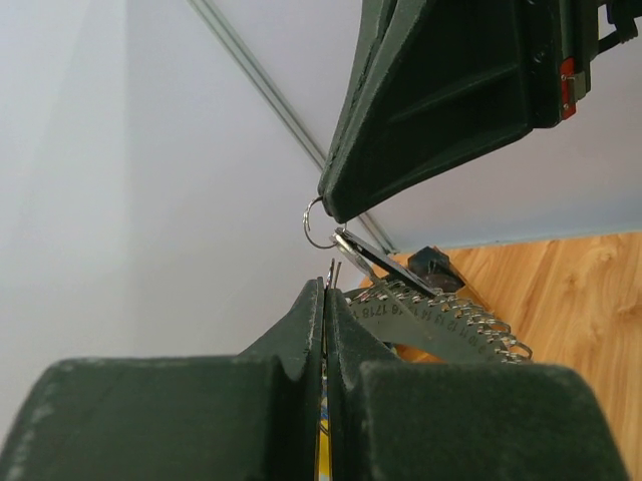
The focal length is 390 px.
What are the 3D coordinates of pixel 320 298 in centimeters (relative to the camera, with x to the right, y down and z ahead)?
(-0.2, 1.7, 12.4)

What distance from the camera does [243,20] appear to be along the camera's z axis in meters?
0.809

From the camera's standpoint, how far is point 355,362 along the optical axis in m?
0.076

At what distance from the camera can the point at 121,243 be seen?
0.700 meters

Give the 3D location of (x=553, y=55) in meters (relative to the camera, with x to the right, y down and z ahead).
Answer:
(0.074, -0.062, 0.127)

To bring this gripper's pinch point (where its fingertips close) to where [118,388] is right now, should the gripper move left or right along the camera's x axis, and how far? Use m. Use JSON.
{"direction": "left", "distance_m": 0.017}

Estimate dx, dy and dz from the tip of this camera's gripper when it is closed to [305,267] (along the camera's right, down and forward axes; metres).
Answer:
(-0.051, 0.036, 0.783)

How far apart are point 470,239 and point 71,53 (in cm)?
87.3

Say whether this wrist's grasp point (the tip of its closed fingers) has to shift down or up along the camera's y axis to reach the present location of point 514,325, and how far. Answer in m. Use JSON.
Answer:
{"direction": "down", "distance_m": 0.110}

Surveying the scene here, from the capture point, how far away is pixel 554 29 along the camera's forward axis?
0.404ft

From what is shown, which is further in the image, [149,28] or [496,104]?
[149,28]

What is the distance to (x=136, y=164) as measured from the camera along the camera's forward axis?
0.726m

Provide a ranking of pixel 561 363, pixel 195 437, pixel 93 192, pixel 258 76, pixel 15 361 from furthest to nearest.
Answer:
pixel 258 76
pixel 93 192
pixel 15 361
pixel 561 363
pixel 195 437

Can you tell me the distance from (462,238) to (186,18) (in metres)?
0.770

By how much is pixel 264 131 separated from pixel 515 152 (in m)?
0.528

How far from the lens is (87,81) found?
0.687 m

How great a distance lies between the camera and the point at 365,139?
12.8 cm

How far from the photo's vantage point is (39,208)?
2.067 ft

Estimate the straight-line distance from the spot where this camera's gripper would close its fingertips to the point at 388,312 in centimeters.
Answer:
2.8

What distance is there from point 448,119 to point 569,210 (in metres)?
0.698

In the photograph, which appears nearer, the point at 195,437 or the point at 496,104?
the point at 195,437

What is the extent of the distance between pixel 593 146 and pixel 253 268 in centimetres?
66.1

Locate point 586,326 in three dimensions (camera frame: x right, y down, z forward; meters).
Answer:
(0.360, 0.114, 0.539)

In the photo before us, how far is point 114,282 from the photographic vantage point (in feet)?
2.255

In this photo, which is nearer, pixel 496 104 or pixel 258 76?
pixel 496 104

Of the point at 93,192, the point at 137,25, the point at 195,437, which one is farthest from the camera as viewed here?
the point at 137,25
